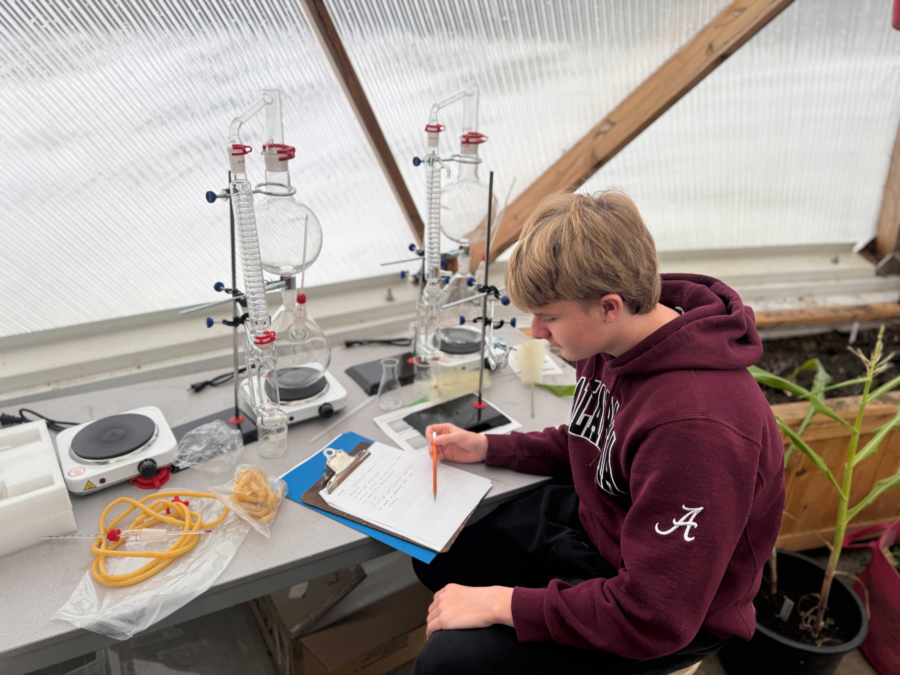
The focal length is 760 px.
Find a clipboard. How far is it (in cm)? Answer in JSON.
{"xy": [339, 474], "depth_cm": 124.0}
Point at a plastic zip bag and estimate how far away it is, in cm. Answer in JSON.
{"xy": [157, 588], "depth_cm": 103.3}
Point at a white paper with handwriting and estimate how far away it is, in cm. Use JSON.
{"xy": [409, 495], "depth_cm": 121.3}
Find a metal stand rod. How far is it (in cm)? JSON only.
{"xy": [235, 304], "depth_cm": 128.6}
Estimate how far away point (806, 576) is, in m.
1.59
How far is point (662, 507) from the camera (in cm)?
94.5
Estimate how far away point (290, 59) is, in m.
1.59
